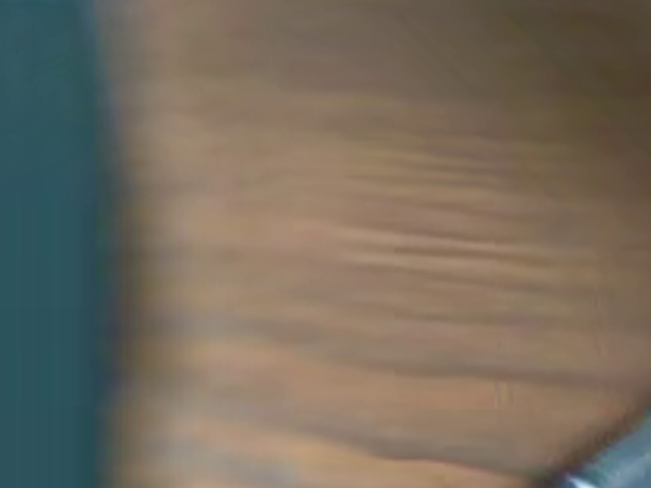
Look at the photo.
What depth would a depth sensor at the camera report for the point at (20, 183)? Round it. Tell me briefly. Somewhere near 27 centimetres.
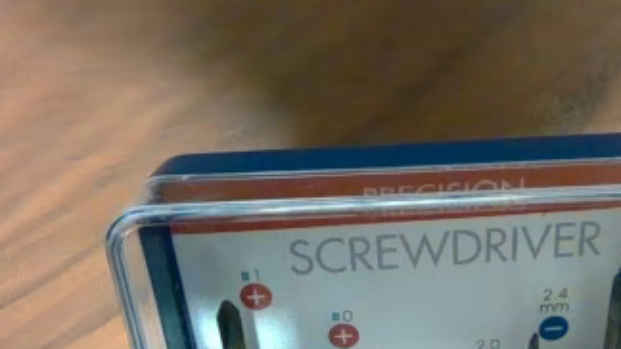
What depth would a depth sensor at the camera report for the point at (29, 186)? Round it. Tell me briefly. Somewhere near 16 centimetres.
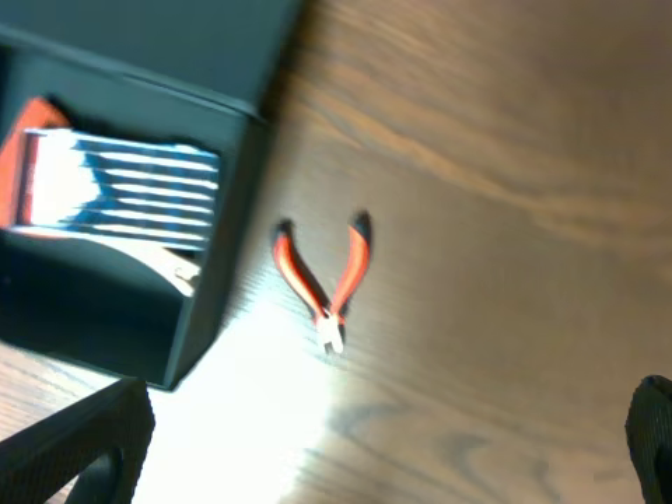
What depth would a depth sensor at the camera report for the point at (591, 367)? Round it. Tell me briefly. Somewhere near 36 centimetres.
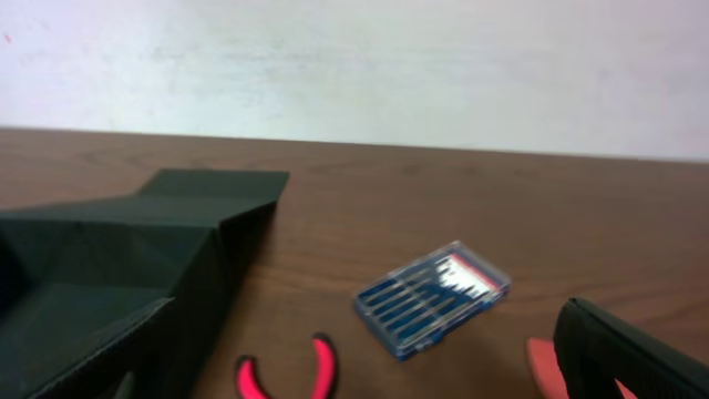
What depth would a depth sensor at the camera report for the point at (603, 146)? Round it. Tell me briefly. Somewhere near 55 centimetres.
